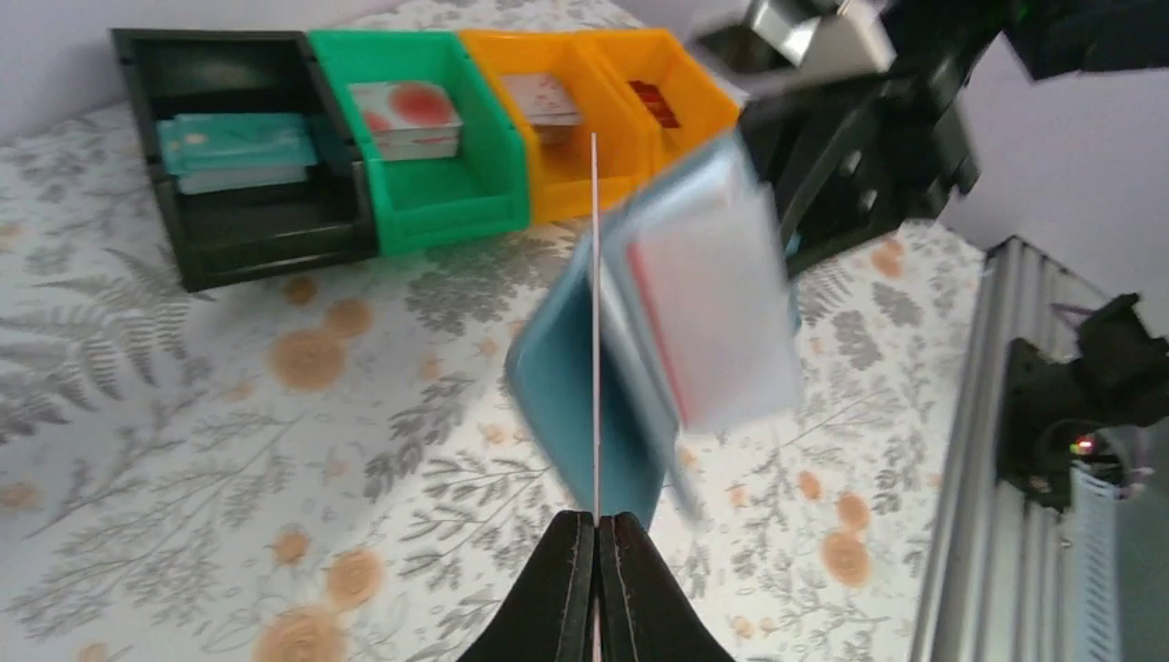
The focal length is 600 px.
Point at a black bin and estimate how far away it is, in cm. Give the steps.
Position in the image: (257, 240)
Endpoints: (148, 168), (342, 116)
Size in the image = √((342 - 148)² + (168 - 116)²) = 201 px
True size ≈ 12.0 cm
Depth = focal length × true size / size in the image = 600 × 12.0 / 201 = 35.8 cm
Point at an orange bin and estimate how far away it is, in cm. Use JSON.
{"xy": [505, 51], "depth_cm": 53.9}
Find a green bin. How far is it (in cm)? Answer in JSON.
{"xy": [440, 185], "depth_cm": 50.7}
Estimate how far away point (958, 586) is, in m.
0.451
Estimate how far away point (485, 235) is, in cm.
46.4
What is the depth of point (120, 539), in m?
0.303
